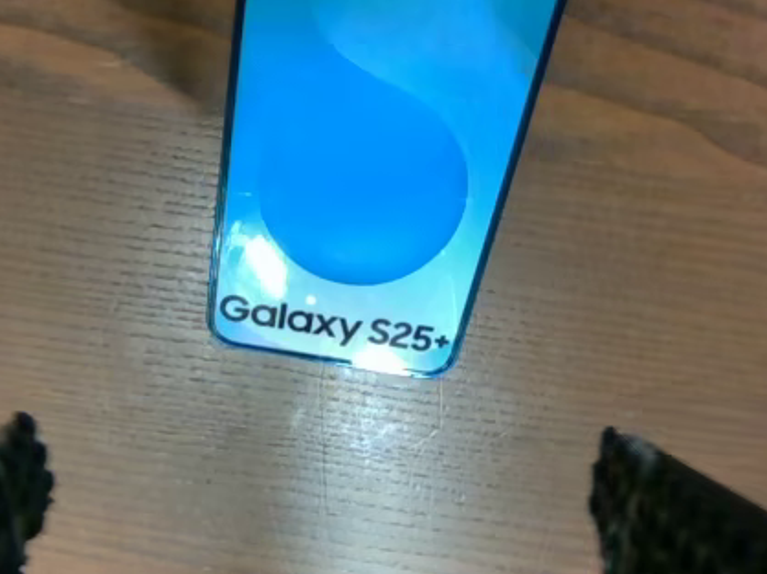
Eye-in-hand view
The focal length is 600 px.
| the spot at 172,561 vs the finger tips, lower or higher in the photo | lower |
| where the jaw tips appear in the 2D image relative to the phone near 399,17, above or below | below |
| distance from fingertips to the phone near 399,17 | 10.1 cm |
